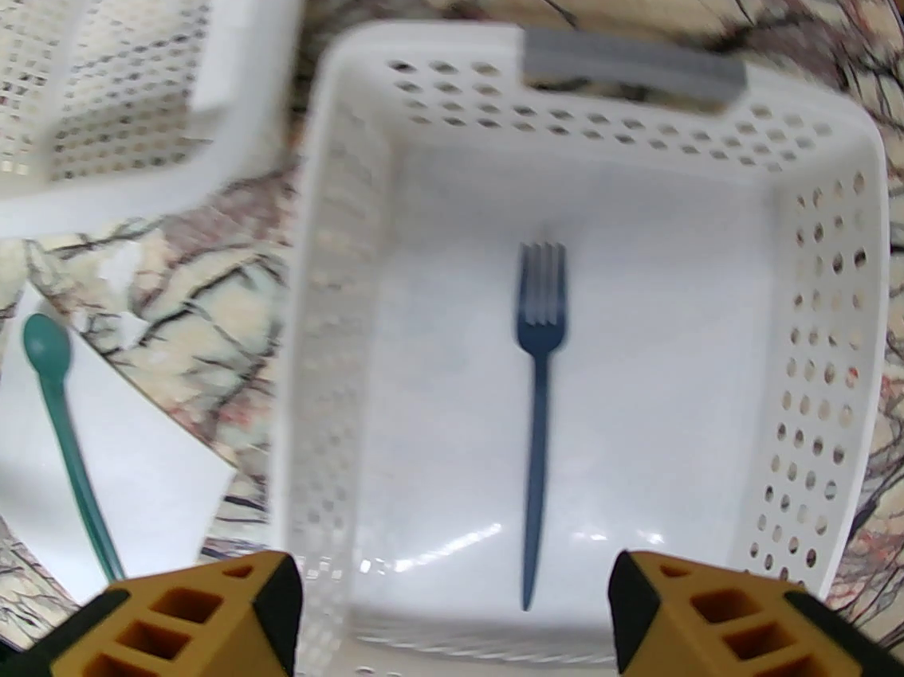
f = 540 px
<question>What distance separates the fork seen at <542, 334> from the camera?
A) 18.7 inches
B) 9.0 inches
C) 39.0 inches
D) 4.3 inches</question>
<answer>B</answer>
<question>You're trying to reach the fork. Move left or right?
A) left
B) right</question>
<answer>B</answer>
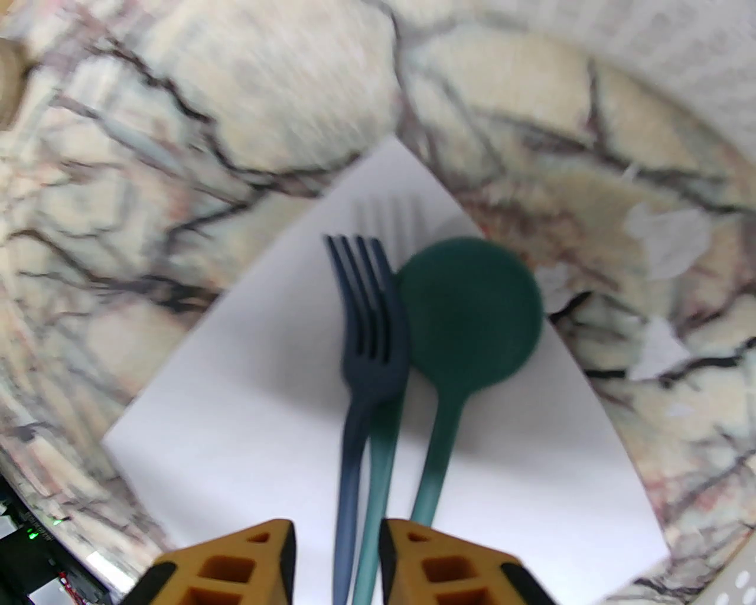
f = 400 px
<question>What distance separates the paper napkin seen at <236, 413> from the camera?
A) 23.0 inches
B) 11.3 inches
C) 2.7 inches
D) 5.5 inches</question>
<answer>D</answer>
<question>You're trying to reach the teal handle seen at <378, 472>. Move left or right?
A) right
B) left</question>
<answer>A</answer>
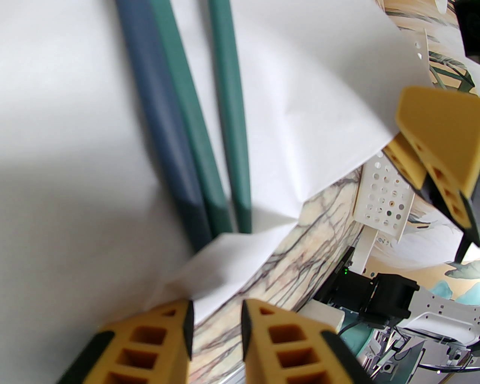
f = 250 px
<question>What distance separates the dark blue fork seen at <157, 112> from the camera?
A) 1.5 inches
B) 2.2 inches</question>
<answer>B</answer>
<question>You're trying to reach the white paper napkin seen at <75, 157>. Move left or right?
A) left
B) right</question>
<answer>A</answer>
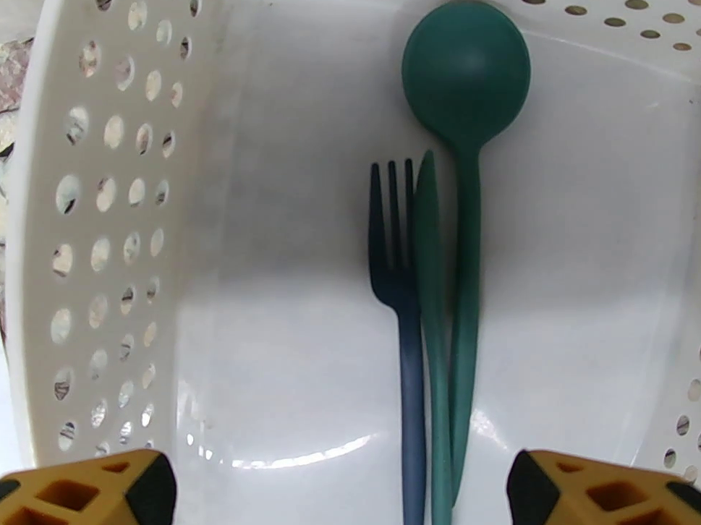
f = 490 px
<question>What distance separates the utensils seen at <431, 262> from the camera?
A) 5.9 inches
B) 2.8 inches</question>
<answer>A</answer>
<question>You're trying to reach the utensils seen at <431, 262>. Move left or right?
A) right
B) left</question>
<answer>A</answer>
